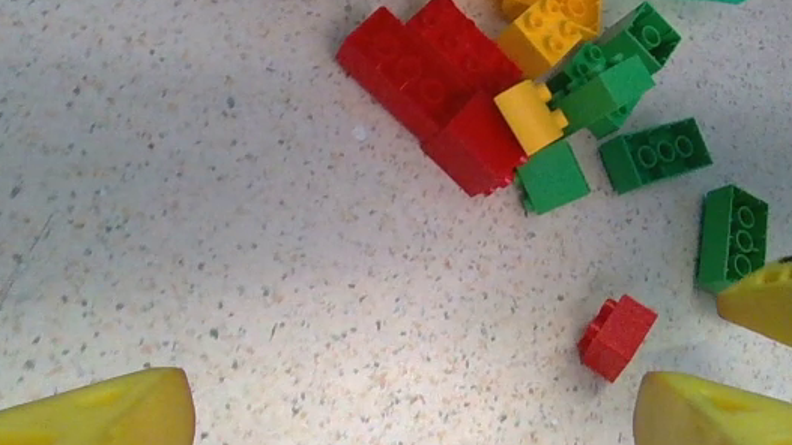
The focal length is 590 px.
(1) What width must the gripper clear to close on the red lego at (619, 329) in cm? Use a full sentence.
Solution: Side to side, the width of the red lego at (619, 329) is about 2.5 centimetres.
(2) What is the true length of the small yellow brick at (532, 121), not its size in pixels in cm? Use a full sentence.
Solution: Physically, the small yellow brick at (532, 121) is about 3.2 centimetres in length.
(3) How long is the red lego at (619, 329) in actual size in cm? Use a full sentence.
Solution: Based on the photo, the length of the red lego at (619, 329) is estimated at 4.1 centimetres.
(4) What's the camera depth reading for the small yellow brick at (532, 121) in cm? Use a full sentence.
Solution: The range from the camera to the small yellow brick at (532, 121) is 27.4 centimetres.
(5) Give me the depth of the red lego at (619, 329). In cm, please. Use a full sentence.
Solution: The red lego at (619, 329) has a depth from the camera of 28.6 centimetres.
